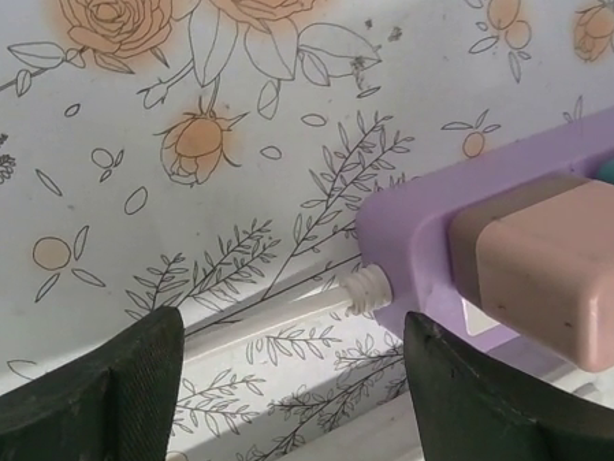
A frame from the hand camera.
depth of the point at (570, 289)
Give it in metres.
0.108m.
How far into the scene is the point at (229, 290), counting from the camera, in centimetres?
15.9cm.
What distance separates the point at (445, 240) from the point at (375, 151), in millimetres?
38mm.
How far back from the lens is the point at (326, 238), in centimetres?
16.7cm.
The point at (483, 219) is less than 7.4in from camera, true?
Yes.
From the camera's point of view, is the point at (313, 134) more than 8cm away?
Yes.
